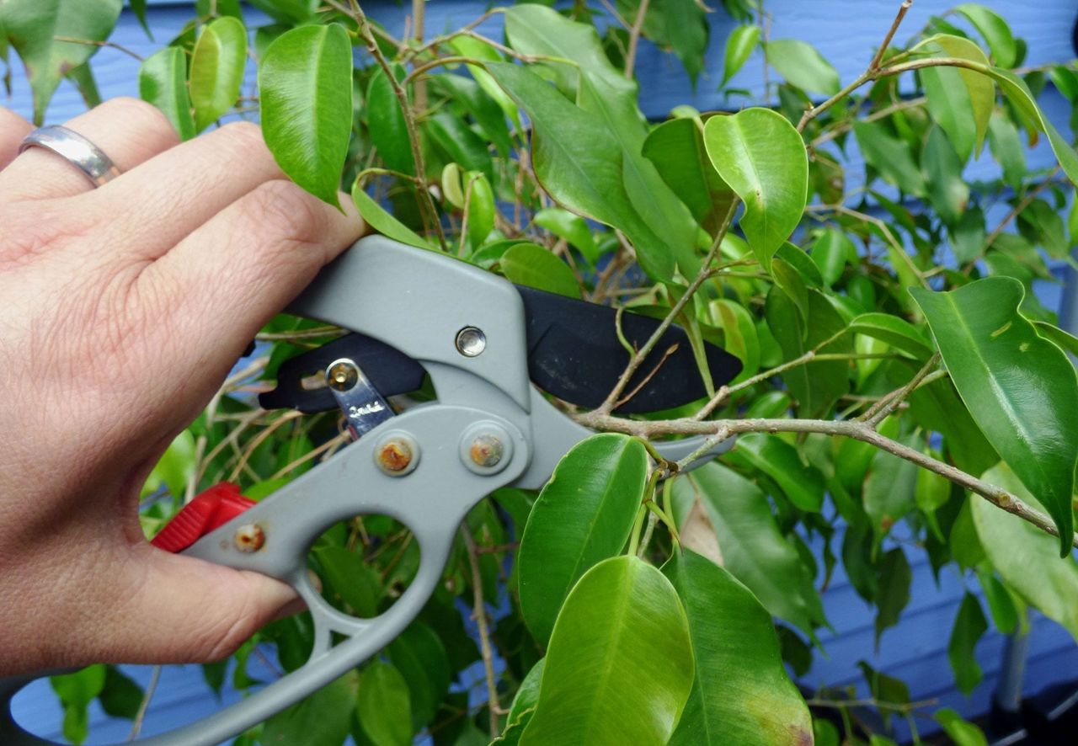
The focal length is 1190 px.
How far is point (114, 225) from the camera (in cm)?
21.9
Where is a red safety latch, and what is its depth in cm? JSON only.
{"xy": [202, 516], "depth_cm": 25.0}
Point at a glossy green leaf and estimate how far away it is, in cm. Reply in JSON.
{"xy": [581, 162], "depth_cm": 22.9}
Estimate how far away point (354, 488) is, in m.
0.239
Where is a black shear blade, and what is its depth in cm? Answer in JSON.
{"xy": [553, 360], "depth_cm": 24.1}
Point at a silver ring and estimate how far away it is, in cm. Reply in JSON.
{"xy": [73, 152], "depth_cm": 23.8}
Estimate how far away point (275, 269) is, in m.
0.218
